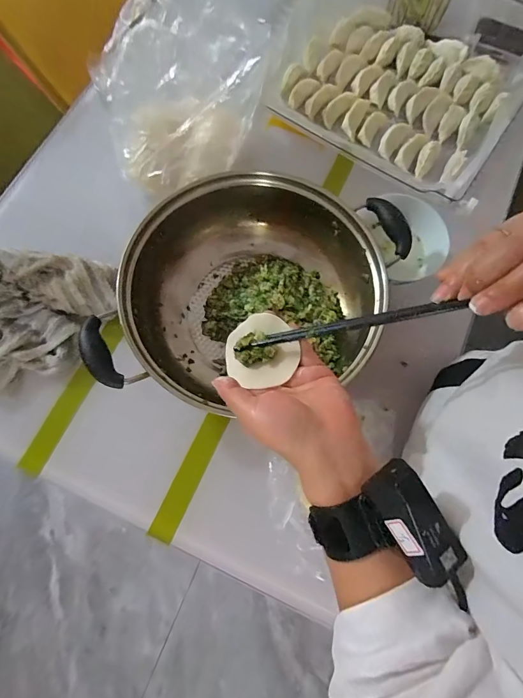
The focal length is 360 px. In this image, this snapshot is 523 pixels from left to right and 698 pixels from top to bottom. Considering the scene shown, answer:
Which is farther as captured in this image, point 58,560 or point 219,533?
point 58,560

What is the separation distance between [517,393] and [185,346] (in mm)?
353

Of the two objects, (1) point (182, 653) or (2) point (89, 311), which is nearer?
(2) point (89, 311)

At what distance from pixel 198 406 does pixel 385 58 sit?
2.073 feet

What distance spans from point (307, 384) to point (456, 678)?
0.196 meters

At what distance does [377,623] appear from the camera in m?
0.225

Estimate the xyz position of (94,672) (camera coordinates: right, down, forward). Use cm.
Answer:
(-43.5, 84.2, 93.5)

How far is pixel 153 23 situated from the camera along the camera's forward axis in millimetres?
381

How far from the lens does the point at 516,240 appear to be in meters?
0.227

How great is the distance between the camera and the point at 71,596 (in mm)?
995

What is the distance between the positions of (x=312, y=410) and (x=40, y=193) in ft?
1.985

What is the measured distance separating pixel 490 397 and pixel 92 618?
3.814 feet

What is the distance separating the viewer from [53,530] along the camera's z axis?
1.025 meters

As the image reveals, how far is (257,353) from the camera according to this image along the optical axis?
318mm

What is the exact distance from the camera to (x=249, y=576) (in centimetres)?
41.1

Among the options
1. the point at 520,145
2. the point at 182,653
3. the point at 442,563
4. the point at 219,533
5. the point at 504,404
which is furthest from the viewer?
the point at 182,653

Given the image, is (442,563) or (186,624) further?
(186,624)

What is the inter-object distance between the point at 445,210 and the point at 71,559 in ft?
4.011

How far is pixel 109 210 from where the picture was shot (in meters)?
0.591

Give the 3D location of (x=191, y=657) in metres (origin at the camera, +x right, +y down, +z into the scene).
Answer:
(-0.184, 0.815, 0.948)

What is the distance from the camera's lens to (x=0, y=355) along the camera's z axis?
17.22 inches

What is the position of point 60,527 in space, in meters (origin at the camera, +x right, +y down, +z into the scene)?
(-0.573, 0.509, 1.025)

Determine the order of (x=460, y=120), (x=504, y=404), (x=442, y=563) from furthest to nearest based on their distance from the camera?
(x=460, y=120) → (x=504, y=404) → (x=442, y=563)
